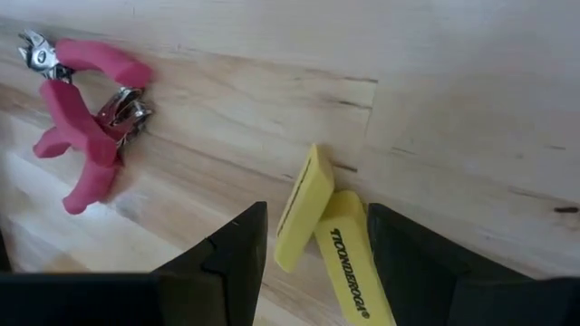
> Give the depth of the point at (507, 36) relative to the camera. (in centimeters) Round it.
9 cm
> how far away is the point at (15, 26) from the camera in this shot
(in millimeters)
254 mm
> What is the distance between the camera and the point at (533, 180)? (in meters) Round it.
0.09 m
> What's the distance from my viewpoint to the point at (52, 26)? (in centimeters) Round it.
22 cm
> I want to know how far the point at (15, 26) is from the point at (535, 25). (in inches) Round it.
14 in
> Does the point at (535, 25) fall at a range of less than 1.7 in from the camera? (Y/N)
N
